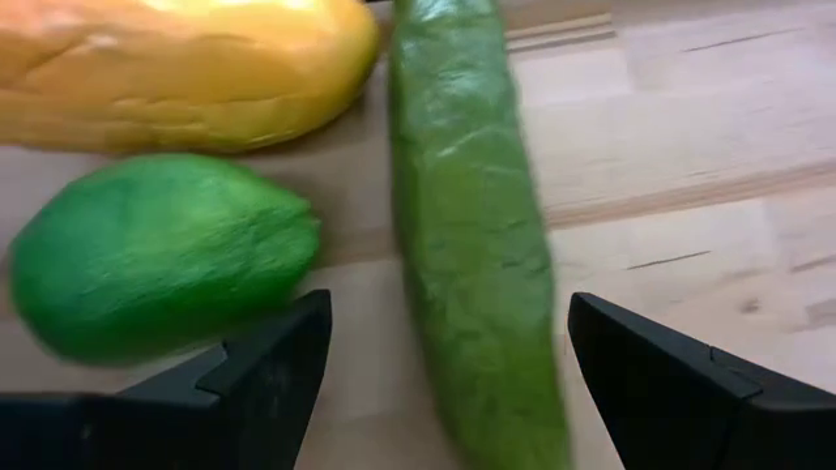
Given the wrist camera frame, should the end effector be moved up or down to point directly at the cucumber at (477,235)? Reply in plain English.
The gripper, to aim squarely at the cucumber at (477,235), must move in the image up.

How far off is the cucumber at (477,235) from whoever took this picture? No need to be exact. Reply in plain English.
From the lens, the cucumber at (477,235) is about 4 inches away.

